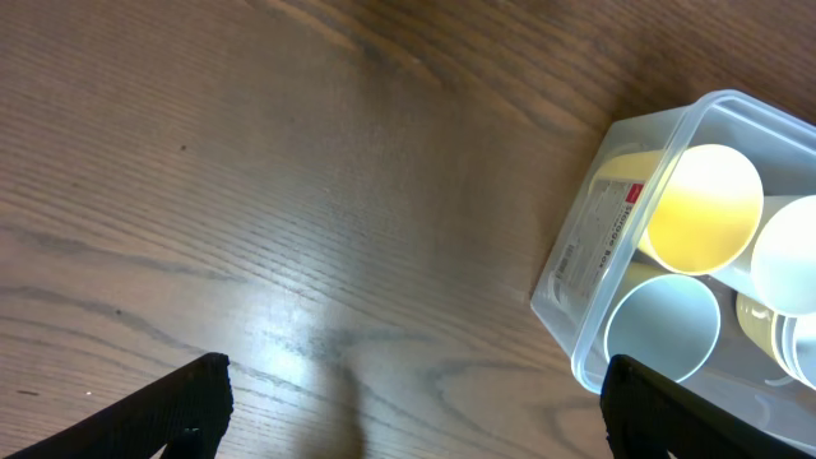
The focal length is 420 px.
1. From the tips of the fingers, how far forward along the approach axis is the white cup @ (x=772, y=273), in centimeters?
14.5 centimeters.
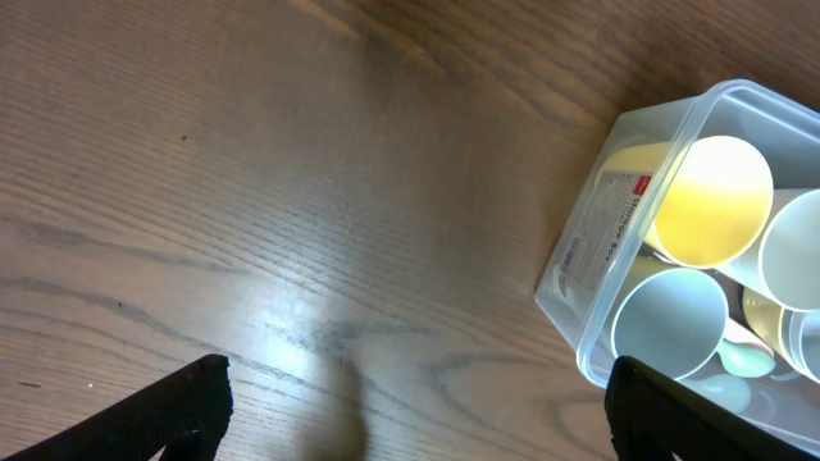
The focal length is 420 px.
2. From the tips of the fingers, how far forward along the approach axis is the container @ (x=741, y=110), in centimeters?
16.5 centimeters.
